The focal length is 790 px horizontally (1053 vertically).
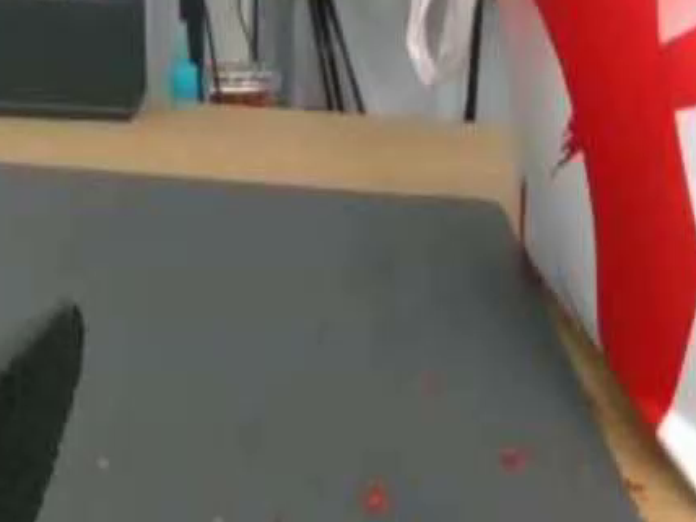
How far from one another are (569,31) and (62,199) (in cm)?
39.7

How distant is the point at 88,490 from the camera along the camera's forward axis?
1.036 feet

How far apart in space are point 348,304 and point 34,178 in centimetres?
30.3

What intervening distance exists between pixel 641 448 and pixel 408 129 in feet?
1.747

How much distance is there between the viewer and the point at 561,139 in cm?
36.9

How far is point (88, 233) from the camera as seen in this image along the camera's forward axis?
544 millimetres

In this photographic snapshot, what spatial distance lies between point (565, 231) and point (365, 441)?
12.4cm

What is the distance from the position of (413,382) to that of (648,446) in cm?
11.4

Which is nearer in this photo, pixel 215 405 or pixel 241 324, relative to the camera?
pixel 215 405

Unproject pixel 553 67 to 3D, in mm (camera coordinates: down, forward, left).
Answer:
(-65, 365, -93)

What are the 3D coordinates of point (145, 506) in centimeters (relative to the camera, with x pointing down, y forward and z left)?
(7.3, 31.1, 7.9)

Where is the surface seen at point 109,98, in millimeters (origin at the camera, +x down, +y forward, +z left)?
(-120, 804, 235)

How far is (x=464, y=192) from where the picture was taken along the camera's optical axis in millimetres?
692

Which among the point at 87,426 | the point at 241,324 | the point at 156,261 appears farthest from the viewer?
the point at 156,261

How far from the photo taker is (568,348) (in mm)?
446

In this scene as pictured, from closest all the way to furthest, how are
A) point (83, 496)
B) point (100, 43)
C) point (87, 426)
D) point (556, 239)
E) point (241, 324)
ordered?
1. point (83, 496)
2. point (87, 426)
3. point (556, 239)
4. point (241, 324)
5. point (100, 43)

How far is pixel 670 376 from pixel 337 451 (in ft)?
0.471

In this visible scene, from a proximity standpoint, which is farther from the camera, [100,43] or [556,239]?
[100,43]

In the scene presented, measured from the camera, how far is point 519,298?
0.501 m

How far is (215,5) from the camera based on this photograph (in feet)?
6.398

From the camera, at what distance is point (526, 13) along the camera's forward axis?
37.5 cm

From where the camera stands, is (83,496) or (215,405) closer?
(83,496)

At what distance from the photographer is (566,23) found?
35.0 centimetres
